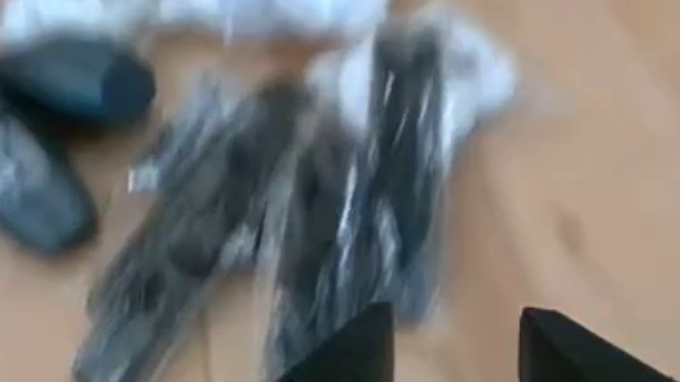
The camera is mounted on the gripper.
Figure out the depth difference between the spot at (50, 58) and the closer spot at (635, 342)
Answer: 0.082 m.
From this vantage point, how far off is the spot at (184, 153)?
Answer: 0.278 m.
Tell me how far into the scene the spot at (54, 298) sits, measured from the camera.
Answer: 0.260 m.
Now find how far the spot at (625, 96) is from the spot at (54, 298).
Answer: 0.261 m.
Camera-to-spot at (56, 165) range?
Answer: 0.276 m.
